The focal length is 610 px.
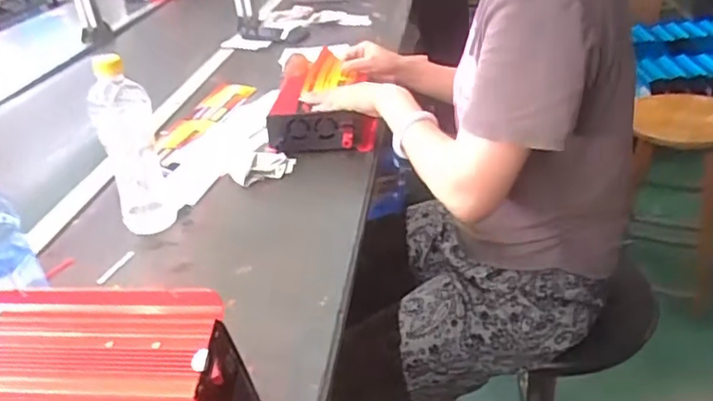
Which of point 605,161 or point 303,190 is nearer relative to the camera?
point 605,161

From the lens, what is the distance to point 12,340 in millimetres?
389

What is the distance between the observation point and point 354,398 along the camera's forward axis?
901 millimetres

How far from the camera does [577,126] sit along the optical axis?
0.67m

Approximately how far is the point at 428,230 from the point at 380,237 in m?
0.11

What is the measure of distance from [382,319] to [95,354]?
55.3 cm

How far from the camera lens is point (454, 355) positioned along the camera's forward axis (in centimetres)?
82.9

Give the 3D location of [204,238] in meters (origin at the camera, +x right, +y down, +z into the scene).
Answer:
(-0.181, 0.045, 0.724)

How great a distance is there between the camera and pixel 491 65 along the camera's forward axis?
64.0 centimetres

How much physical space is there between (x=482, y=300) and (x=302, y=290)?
30.2 centimetres

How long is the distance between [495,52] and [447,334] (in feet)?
1.29

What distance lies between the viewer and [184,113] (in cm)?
126.5

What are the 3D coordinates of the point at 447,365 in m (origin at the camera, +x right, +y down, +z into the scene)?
(0.125, 0.229, 0.840)

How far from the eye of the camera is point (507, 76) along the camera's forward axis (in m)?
0.65

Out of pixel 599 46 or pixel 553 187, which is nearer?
pixel 599 46

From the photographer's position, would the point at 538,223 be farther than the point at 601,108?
Yes

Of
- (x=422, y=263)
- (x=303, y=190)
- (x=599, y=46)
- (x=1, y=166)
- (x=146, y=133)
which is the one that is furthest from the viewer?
(x=1, y=166)

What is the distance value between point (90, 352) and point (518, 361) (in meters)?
0.61

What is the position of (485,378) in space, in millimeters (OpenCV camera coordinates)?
(181, 250, 855)

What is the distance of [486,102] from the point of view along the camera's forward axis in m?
0.66

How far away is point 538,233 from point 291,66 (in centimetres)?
52.3

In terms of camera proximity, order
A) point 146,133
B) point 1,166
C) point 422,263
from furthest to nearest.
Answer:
point 1,166
point 422,263
point 146,133

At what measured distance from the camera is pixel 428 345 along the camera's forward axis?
837 mm
